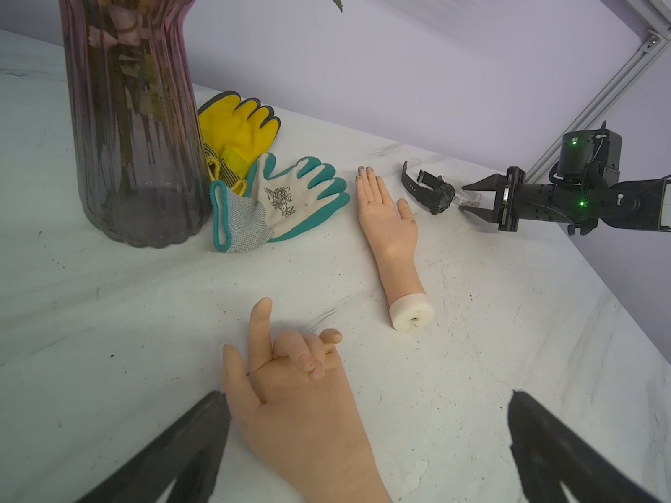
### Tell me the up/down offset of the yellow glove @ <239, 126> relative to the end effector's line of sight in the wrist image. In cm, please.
5.0 up

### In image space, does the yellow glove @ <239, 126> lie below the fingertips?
no

